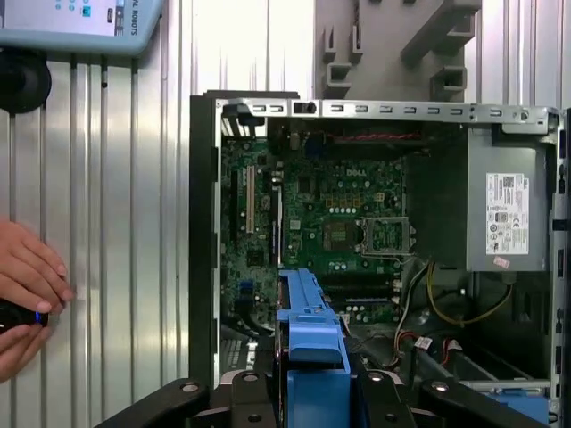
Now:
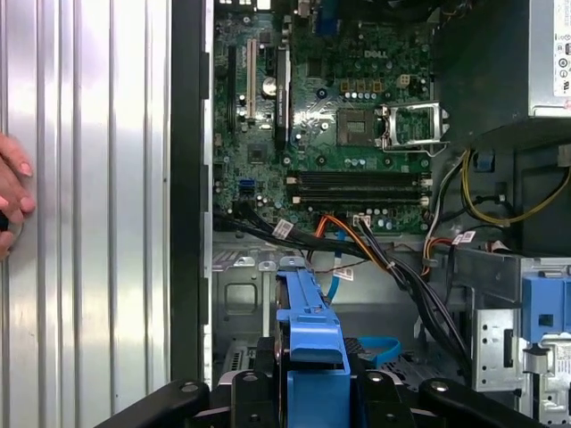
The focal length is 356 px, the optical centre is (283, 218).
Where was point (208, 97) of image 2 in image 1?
[215, 266]
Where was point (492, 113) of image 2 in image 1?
[444, 251]
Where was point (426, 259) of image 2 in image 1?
[396, 350]
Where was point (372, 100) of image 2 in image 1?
[352, 213]
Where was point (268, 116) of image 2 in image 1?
[265, 227]
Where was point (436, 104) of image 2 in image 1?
[406, 219]
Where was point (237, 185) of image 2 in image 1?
[238, 286]
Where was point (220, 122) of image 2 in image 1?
[224, 233]
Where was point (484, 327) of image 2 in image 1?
out of view
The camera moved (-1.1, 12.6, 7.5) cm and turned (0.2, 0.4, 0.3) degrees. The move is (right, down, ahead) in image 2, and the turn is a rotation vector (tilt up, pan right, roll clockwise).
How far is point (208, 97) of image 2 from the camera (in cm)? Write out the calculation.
In image 1: (215, 266)
Lens distortion: small
Without the rotation = (215, 266) rotated by (-0.2, -0.4, -0.3) degrees = (213, 268)
Disparity in y = 268 − 97 = 171 px
Pixels from centre = 268 − 218 = 50 px
Depth = (focal length × move down − pixels from centre × move ahead) / disparity = (356 × 12.6 − 50 × 7.5) / 171 = (4485.6 − 375) / 171 = 4110.6 / 171 = 24.0 cm
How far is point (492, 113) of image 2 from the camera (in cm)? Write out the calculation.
In image 1: (444, 251)
Lens distortion: small
Without the rotation = (444, 251) rotated by (-0.2, -0.4, -0.3) degrees = (441, 251)
Disparity in y = 251 − 113 = 138 px
Pixels from centre = 251 − 218 = 33 px
Depth = (focal length × move down − pixels from centre × move ahead) / disparity = (356 × 12.6 − 33 × 7.5) / 138 = (4485.6 − 247.5) / 138 = 4238.1 / 138 = 30.7 cm
